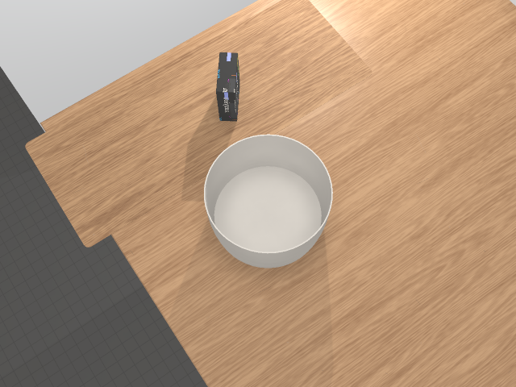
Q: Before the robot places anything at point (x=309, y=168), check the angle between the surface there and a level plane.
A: roughly 86 degrees
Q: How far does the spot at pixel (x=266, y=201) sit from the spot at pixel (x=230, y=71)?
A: roughly 23.8cm
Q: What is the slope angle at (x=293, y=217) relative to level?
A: roughly 0 degrees
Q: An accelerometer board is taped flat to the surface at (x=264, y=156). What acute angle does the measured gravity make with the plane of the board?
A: roughly 5 degrees
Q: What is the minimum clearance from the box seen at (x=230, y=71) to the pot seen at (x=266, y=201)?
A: roughly 9.5cm
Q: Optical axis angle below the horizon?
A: roughly 67 degrees
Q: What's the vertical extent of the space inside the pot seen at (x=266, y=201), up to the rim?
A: roughly 10.6cm
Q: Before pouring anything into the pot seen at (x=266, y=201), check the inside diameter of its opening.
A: roughly 20.4cm
